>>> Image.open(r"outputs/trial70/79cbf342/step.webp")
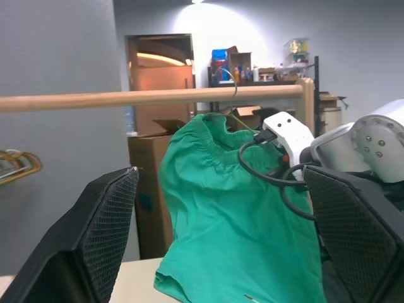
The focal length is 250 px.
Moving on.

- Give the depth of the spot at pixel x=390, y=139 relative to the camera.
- Its depth is about 21.5cm.
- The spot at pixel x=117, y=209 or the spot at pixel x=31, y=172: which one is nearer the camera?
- Looks like the spot at pixel x=117, y=209.
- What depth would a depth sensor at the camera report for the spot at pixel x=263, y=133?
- 33.7cm, roughly.
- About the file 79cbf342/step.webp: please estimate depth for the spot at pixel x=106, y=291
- Maybe 7.0cm.
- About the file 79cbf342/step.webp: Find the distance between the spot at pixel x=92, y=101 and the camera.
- Its depth is about 47.0cm.
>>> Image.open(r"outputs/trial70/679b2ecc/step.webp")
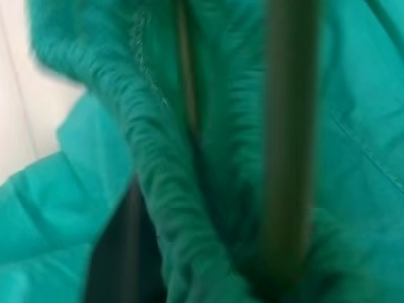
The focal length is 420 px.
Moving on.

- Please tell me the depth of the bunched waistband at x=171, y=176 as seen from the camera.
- The camera is 6.2cm from the bunched waistband at x=171, y=176.
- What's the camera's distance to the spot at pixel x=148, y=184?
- Somewhere near 6.2cm.
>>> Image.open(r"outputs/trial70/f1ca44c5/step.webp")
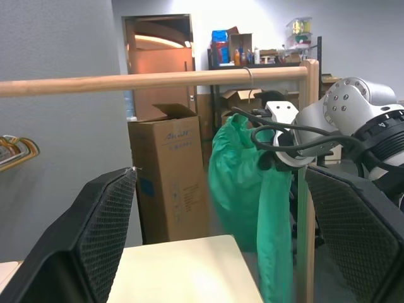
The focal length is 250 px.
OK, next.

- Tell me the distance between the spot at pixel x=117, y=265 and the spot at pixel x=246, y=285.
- My estimate is 30.1cm.
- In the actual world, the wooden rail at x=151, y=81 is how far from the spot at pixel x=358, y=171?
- Straight line: 35.6cm.
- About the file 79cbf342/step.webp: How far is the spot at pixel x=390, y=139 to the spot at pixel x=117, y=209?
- Best guess: 23.6cm.
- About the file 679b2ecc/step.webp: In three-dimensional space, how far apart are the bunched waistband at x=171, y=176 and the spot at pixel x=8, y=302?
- Approximately 7.6cm.
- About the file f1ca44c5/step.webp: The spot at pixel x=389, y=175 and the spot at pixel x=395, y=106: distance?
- Close to 7.2cm.
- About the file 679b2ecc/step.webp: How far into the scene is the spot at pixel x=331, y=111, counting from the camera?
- Estimated at 12.5cm.
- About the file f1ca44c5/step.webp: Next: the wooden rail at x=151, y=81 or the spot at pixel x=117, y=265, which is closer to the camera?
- The spot at pixel x=117, y=265.
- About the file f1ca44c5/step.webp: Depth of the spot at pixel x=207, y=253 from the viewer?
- 40.8cm or so.
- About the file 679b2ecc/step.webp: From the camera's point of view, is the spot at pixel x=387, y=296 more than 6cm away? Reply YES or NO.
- YES
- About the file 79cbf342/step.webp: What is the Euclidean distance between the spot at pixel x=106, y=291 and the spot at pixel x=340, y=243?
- It's about 7.2cm.
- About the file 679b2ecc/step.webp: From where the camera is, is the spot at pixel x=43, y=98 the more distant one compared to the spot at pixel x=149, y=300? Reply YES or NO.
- YES
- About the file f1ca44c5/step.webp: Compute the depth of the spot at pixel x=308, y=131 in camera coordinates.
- 29.6cm.
